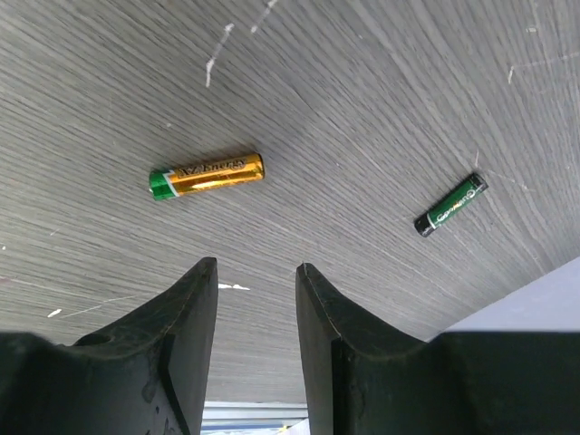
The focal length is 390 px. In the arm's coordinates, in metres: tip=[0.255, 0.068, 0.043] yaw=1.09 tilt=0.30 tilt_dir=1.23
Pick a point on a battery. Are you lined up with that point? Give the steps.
Battery: at (177, 181)
Where the gripper would land: (234, 202)
Offset right in the image ≈ -0.023 m
Offset up in the image ≈ 0.022 m
Image right, in the arm's axes = (cos(yaw), sin(yaw)) = (cos(1.09), sin(1.09)) = (0.462, 0.887)
Image up, in the arm's axes = (-sin(yaw), cos(yaw)) = (-0.887, 0.462)
Move = offset right × image right + offset up × image up = -0.023 × (0.462, 0.887) + 0.022 × (-0.887, 0.462) = (-0.030, -0.010) m
New position = tip + move = (0.255, 0.068) + (-0.030, -0.010) = (0.225, 0.058) m
Distance to move = √((-0.030)² + (-0.010)²) = 0.032 m
Lined up (within 0.02 m)? 0.032 ≥ 0.02, so no
